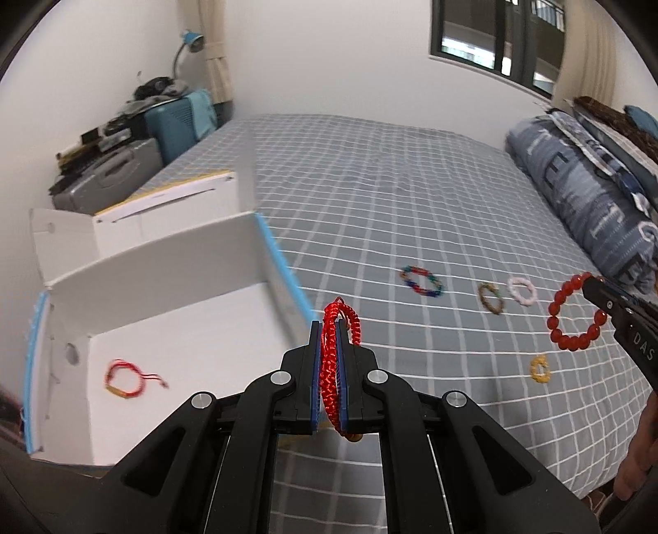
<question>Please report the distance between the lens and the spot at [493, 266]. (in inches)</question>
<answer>16.5</answer>
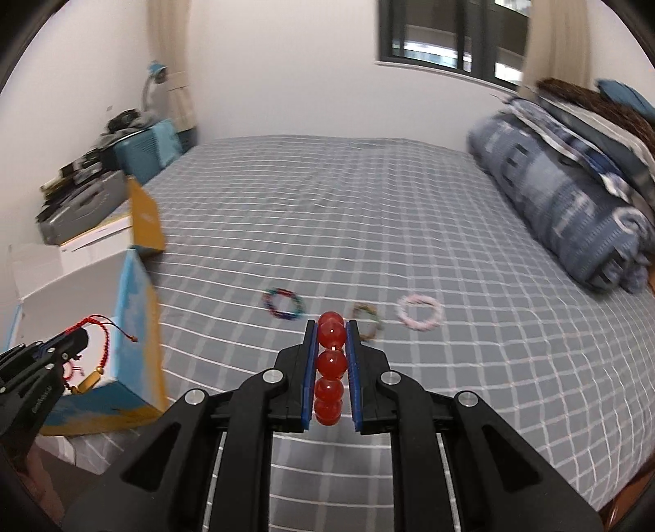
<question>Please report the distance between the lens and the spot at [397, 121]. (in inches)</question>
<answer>39.0</answer>
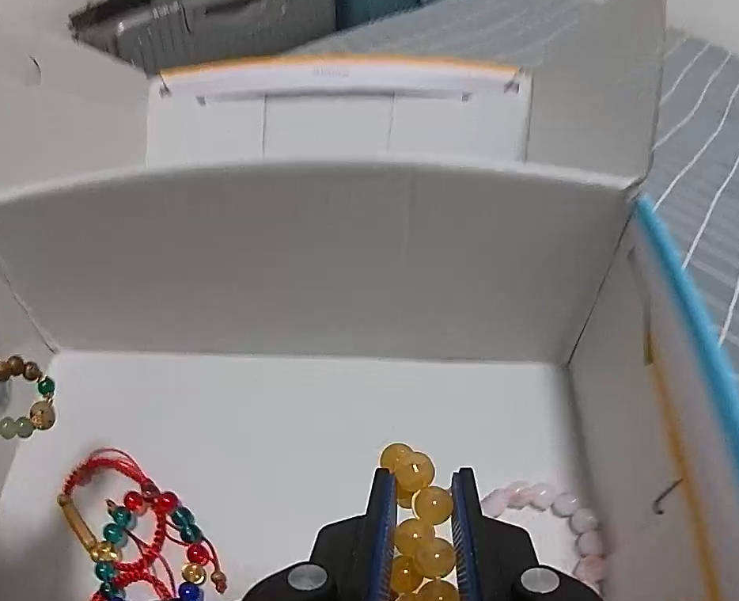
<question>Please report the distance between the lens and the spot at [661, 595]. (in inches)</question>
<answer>4.8</answer>
